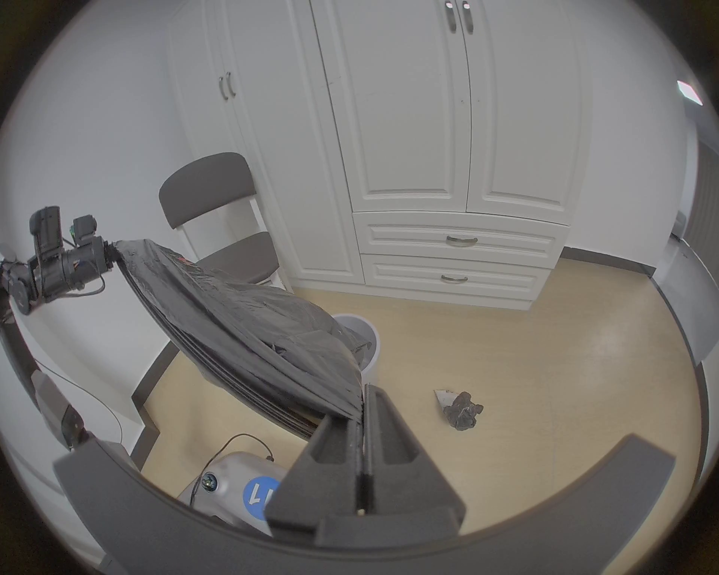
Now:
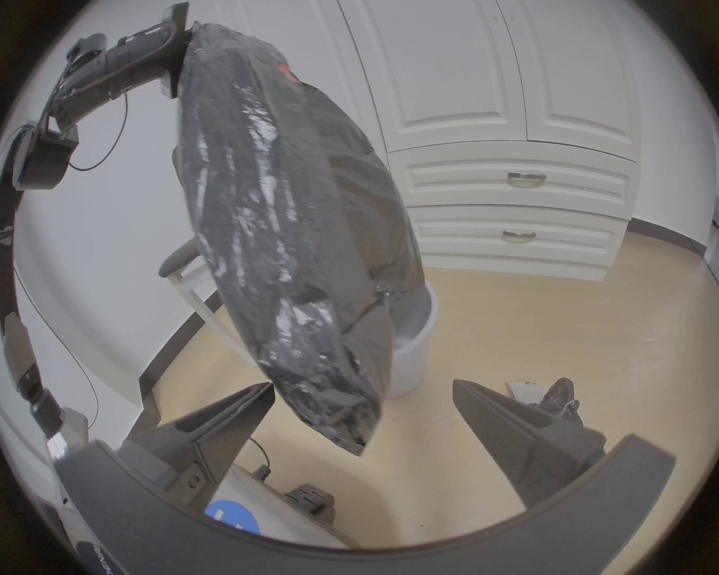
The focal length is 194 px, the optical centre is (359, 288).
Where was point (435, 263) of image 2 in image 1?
[389, 293]
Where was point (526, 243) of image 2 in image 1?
[460, 283]
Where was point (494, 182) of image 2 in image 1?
[435, 241]
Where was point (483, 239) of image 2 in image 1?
[425, 279]
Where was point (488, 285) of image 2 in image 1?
[429, 314]
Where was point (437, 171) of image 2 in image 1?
[391, 231]
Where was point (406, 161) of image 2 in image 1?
[368, 221]
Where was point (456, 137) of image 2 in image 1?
[408, 207]
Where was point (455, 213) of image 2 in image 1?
[404, 261]
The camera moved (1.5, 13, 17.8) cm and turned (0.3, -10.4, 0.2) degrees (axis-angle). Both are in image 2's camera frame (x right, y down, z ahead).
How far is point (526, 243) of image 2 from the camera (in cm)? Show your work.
Same point in image 1: (460, 283)
Lens distortion: too large to triangulate
Depth ≈ 50.1 cm
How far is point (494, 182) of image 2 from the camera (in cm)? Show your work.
Same point in image 1: (435, 241)
Lens distortion: too large to triangulate
Depth ≈ 43.6 cm
